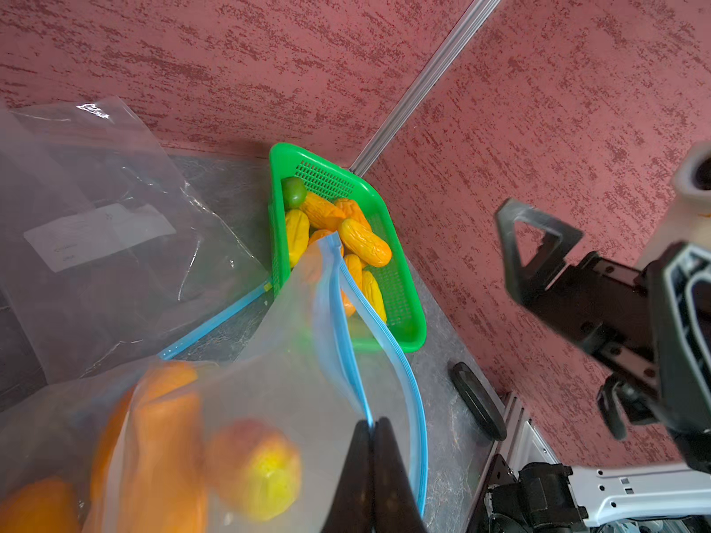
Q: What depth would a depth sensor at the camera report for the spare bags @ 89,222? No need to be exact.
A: 375 mm
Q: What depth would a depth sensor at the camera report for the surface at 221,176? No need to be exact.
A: 547 mm
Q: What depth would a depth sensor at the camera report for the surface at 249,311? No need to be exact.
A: 437 mm
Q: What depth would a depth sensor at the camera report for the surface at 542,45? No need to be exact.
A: 602 mm
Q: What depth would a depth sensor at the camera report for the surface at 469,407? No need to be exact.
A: 614 mm
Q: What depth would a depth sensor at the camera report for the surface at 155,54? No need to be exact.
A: 408 mm
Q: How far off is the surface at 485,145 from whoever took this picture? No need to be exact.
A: 702 mm
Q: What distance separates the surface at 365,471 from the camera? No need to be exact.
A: 73 mm
